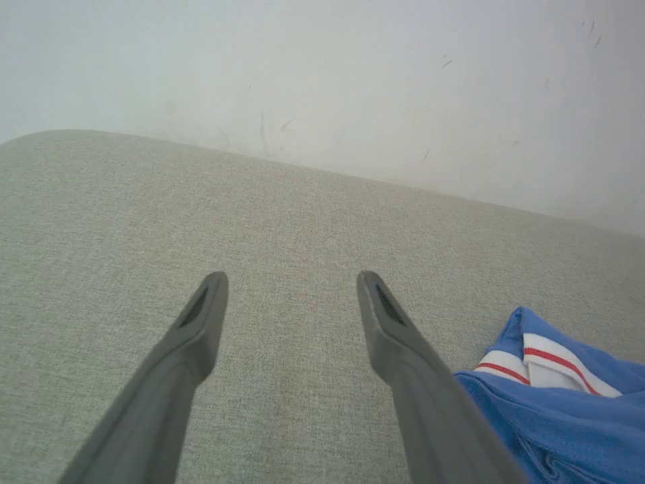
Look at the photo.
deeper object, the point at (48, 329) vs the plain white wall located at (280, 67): the plain white wall located at (280, 67)
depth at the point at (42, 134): 38.9 cm
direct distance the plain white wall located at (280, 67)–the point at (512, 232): 36.9 cm
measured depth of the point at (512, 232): 38.2 cm
